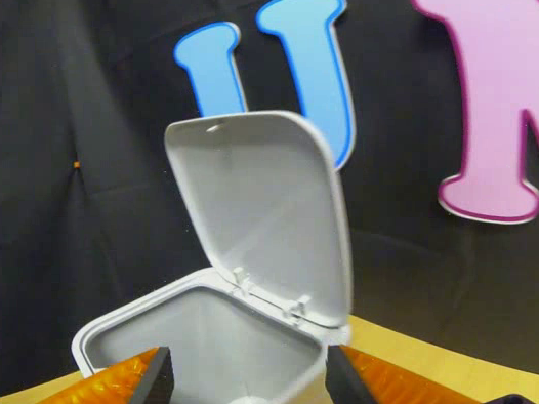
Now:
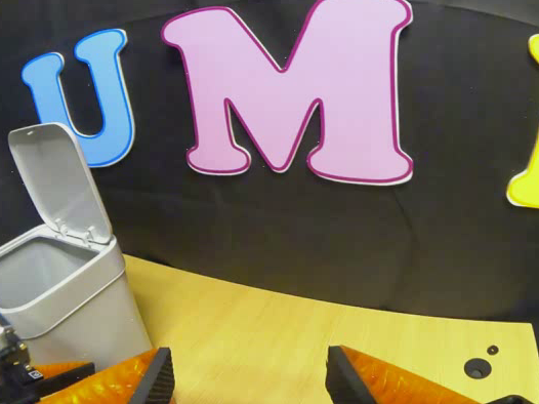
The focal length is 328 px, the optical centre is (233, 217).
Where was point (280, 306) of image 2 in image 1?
[488, 388]
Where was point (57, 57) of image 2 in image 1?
[229, 29]
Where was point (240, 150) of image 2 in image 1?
[529, 190]
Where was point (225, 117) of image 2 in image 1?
[519, 138]
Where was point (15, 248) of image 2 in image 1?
[169, 298]
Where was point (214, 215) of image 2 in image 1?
[454, 273]
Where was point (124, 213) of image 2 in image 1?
hidden
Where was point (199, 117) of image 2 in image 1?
[475, 132]
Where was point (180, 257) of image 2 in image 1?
[378, 312]
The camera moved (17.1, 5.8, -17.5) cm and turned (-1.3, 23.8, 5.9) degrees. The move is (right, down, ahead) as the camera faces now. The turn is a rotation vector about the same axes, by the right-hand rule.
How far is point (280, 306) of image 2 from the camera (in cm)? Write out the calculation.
Match in image 1: (488, 388)
Lens distortion: too large to triangulate
Estimated depth ≈ 65.7 cm
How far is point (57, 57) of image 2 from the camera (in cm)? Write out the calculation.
Match in image 1: (229, 29)
Lens distortion: too large to triangulate
Estimated depth ≈ 56.8 cm
